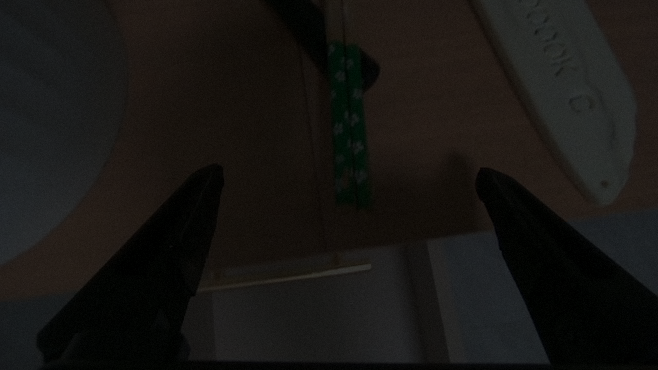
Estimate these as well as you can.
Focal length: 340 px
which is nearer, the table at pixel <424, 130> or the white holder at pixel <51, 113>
The white holder
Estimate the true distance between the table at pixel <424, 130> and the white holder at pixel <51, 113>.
Around 0.159 metres
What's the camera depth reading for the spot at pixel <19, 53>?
Around 0.109 metres
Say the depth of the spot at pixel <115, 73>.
Around 0.159 metres
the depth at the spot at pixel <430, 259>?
Around 0.416 metres
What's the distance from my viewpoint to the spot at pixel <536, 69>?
Around 0.163 metres
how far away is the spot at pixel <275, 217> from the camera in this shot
Around 0.164 metres
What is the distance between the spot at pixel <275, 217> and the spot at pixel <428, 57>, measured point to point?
Around 0.116 metres
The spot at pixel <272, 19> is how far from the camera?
Around 0.178 metres
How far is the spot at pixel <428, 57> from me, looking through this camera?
Around 0.177 metres
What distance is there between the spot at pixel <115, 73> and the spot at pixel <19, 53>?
Around 0.052 metres
